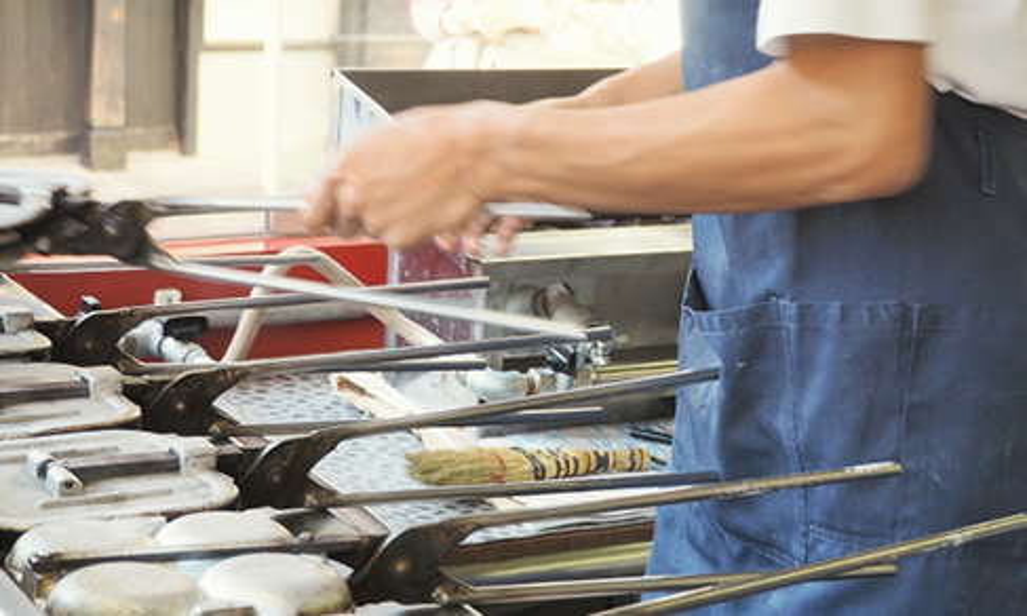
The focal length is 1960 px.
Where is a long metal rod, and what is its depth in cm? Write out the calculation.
Pixel: (370, 353)
Endpoints: (125, 370), (610, 332)
Apparent size = √((610 − 125)² + (370 − 332)²) = 486 px
True size ≈ 31.9 cm
Distance = focal length × true size / apparent size = 1960 × 31.9 / 486 = 128.7 cm
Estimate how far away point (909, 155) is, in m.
0.993
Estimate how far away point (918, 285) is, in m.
1.108
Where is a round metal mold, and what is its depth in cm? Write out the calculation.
Pixel: (220, 534)
Endpoints: (157, 541), (285, 528)
Apparent size = √((285 − 157)² + (541 − 528)²) = 129 px
True size ≈ 6.8 cm
Distance = focal length × true size / apparent size = 1960 × 6.8 / 129 = 103.3 cm
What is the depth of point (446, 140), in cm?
102.1
